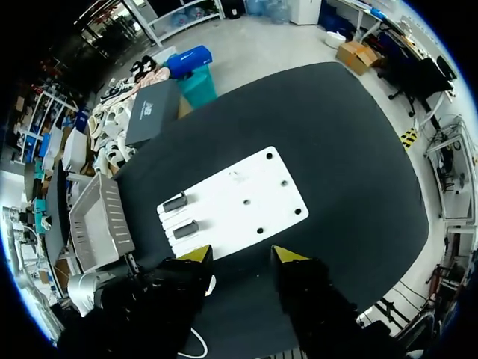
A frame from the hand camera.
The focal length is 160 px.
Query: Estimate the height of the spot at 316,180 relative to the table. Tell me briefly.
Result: Its height is 0 mm.
